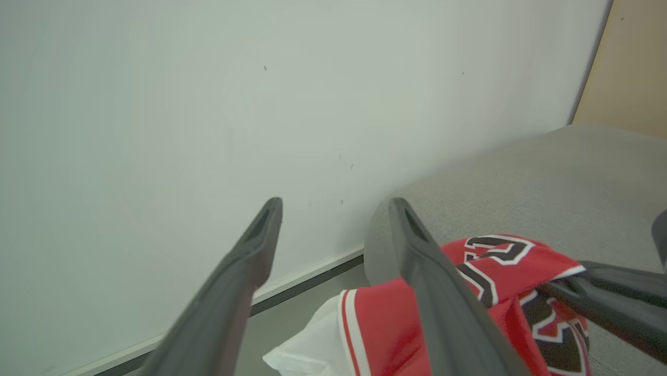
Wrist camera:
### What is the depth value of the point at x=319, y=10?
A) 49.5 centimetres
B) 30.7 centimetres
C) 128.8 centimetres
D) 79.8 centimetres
A) 49.5 centimetres

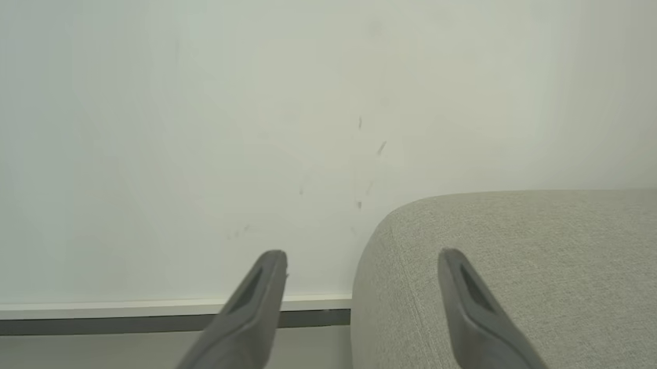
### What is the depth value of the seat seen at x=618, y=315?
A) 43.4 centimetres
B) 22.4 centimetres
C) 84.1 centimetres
B) 22.4 centimetres

